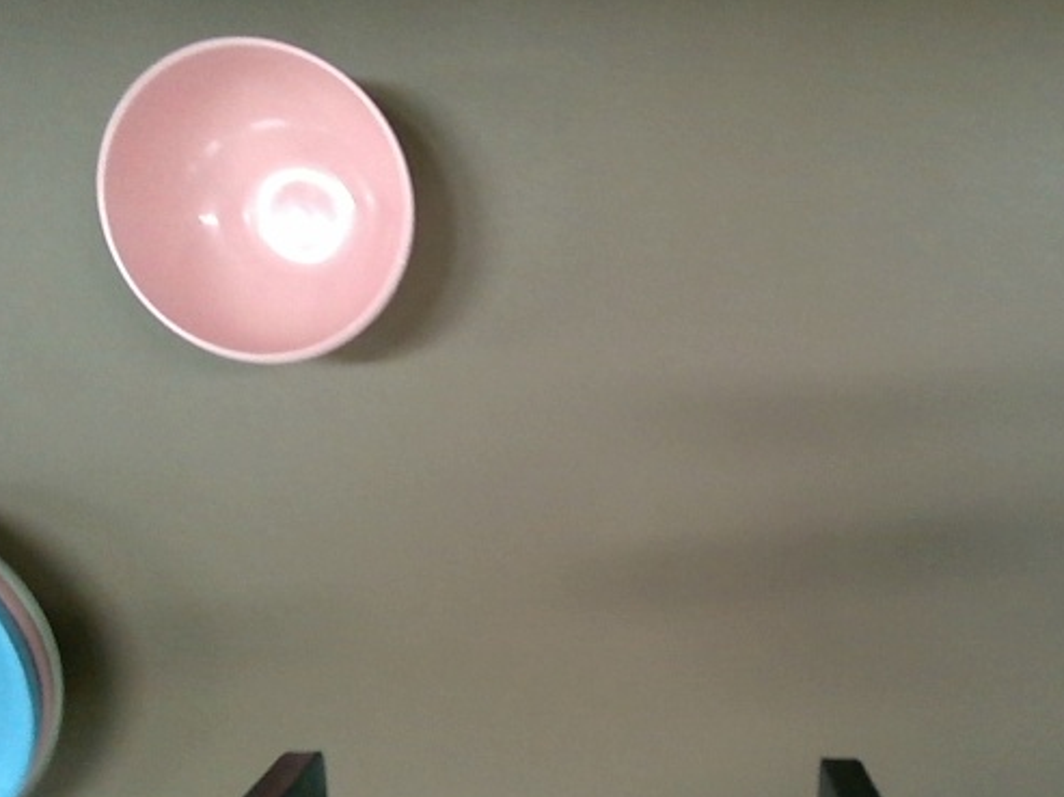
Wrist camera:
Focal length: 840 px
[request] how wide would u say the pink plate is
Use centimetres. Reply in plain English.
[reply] Around 13.9 cm, I'd say.
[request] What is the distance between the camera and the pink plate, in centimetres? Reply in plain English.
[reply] Roughly 39.8 cm.
